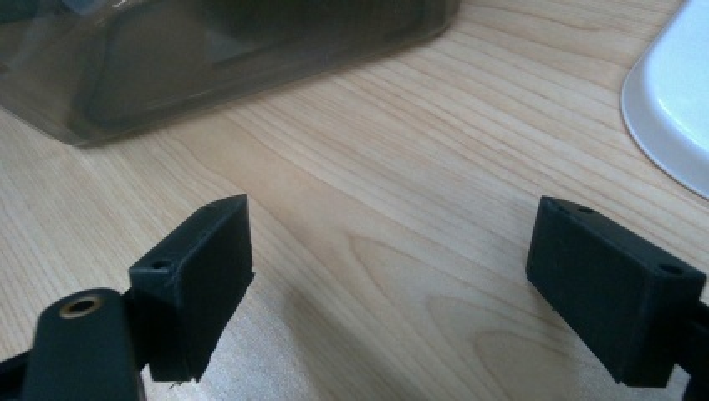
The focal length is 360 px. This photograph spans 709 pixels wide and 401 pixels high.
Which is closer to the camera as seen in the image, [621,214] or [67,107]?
[621,214]

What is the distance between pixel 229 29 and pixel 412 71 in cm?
7.3

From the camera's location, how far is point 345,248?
0.379ft

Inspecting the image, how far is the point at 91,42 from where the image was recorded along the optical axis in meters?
0.123

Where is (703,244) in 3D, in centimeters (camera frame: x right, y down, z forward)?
(9.3, 1.2, 9.7)

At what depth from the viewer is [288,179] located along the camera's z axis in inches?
5.27

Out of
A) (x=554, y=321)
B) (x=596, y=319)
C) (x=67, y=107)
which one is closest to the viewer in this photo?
(x=596, y=319)

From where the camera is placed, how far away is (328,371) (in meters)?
0.098

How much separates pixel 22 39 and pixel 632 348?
184mm

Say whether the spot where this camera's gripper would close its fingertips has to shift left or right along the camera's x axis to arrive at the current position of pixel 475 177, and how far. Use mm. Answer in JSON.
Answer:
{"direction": "right", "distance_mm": 31}

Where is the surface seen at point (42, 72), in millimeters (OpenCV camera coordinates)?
(-110, -45, 127)

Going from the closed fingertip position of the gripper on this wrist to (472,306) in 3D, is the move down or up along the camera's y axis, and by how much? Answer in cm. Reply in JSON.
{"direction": "down", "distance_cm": 2.3}

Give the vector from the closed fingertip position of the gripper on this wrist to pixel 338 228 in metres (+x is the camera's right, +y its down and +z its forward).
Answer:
(-0.014, 0.003, 0.007)

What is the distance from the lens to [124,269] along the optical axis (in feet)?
0.415

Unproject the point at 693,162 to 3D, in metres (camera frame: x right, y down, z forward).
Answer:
(0.095, -0.010, 0.102)

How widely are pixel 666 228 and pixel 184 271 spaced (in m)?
0.122

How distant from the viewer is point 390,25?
0.491 feet

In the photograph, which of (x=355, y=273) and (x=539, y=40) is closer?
(x=355, y=273)

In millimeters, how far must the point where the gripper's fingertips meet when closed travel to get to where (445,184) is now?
26

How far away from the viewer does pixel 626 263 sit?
0.062 meters

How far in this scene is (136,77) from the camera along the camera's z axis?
0.138 meters

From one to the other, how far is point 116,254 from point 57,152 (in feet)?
0.247

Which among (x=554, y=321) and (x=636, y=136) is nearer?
(x=554, y=321)

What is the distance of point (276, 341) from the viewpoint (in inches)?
4.10

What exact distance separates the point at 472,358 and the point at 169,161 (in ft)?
0.440

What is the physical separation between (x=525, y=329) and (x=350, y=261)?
0.052 m

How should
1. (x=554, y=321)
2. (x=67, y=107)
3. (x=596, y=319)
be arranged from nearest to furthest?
(x=596, y=319)
(x=554, y=321)
(x=67, y=107)
